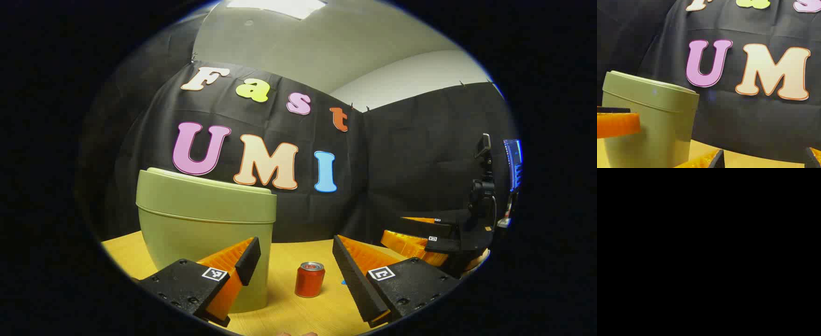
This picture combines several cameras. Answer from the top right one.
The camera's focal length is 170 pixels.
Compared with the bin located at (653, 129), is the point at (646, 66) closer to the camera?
no

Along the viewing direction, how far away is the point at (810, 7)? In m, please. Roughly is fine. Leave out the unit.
0.76

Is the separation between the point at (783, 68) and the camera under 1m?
yes

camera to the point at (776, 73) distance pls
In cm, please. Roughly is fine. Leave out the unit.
74

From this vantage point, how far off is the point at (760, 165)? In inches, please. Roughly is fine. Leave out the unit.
24

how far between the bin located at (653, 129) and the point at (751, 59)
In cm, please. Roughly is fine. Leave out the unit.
67

